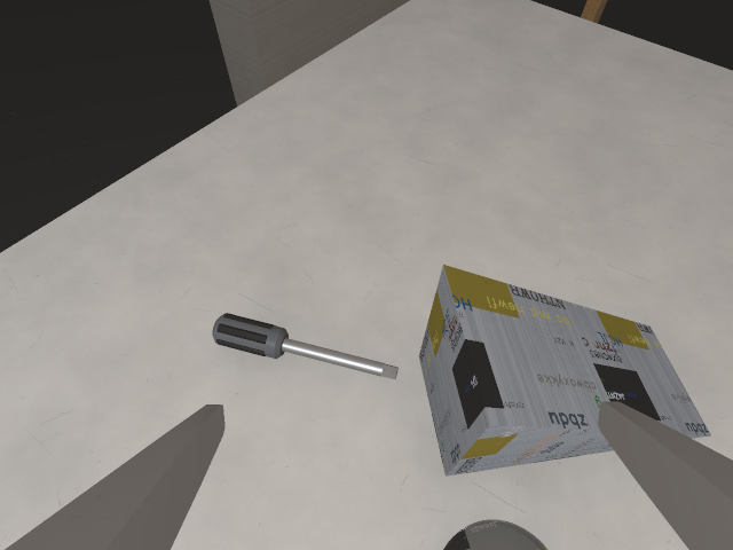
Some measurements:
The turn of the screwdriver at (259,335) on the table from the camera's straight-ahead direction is 76 degrees.
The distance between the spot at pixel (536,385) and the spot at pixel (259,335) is 181 mm.
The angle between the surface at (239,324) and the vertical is 82 degrees.
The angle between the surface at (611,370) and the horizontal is 33 degrees.
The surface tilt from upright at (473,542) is 90 degrees.
